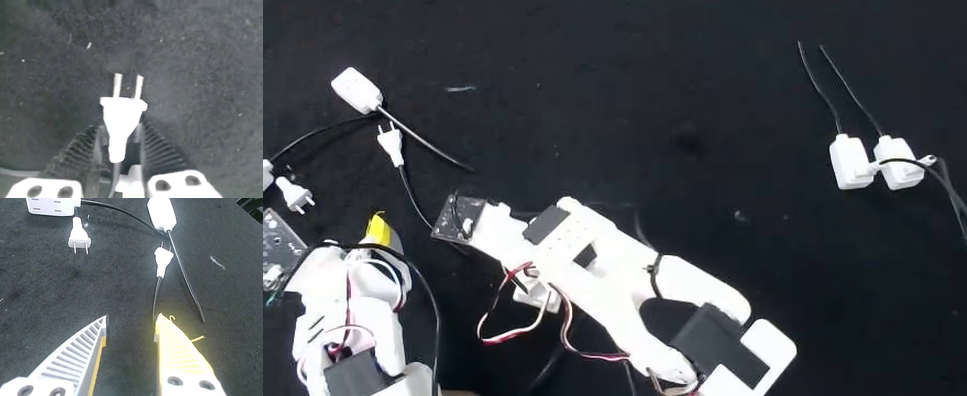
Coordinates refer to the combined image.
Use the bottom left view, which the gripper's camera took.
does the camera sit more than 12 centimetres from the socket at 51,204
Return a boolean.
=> true
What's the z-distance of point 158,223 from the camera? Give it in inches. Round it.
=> 10 inches
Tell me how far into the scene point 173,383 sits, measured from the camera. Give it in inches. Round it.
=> 3 inches
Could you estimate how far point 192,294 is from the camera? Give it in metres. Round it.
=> 0.23 metres
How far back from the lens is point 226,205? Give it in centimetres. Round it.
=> 35 centimetres
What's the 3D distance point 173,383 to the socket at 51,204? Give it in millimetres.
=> 203 millimetres
